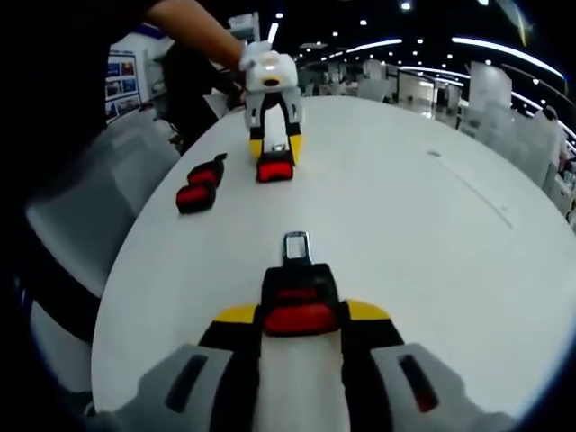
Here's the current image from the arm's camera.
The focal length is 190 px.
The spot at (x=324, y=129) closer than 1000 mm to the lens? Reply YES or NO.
YES
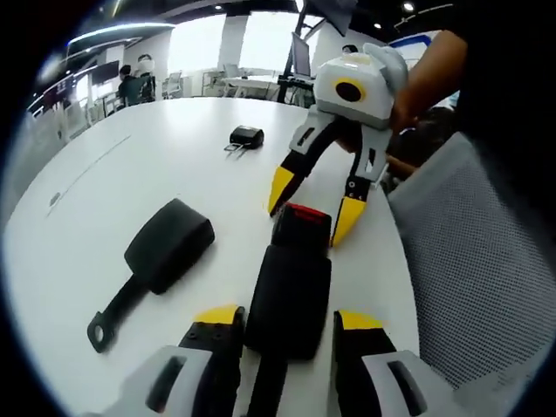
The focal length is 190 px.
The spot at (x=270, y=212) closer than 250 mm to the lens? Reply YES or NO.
YES
